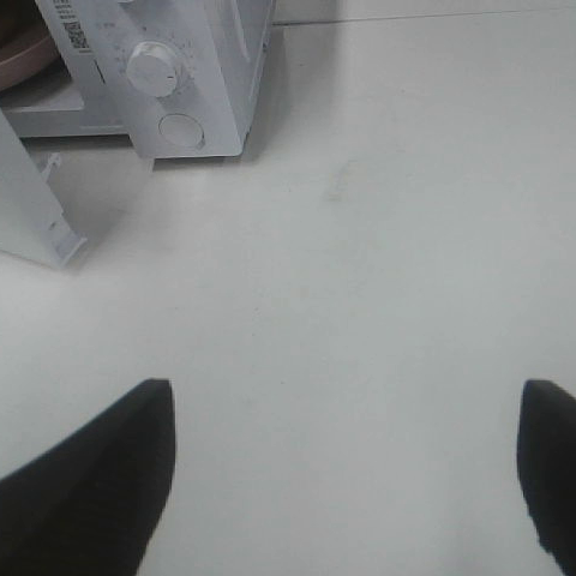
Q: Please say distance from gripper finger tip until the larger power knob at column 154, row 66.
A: Distance is 0.39 m.
